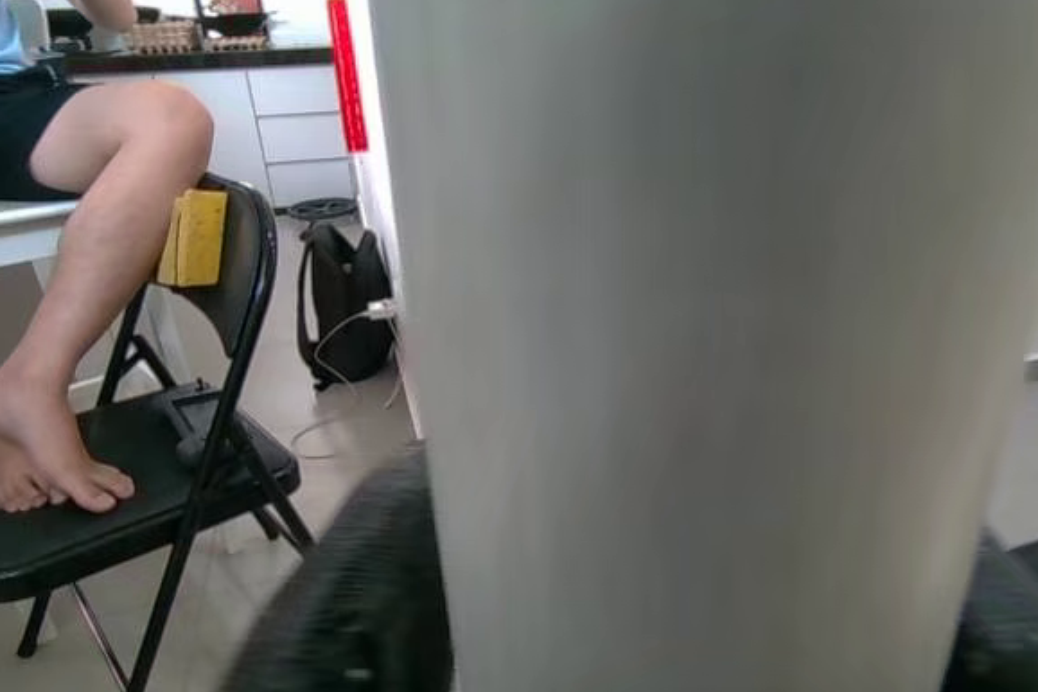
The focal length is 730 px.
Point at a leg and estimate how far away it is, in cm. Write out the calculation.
Pixel: (126, 146)
Edges: (46, 478), (136, 84)
Apparent size = sqrt((136 - 46)**2 + (478 - 84)**2) = 404 px
Real size ~ 48.0 cm
Distance = focal length * real size / apparent size = 730 * 48.0 / 404 = 86.7 cm
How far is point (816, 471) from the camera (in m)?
0.056
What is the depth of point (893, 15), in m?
0.045
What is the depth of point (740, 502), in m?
0.057
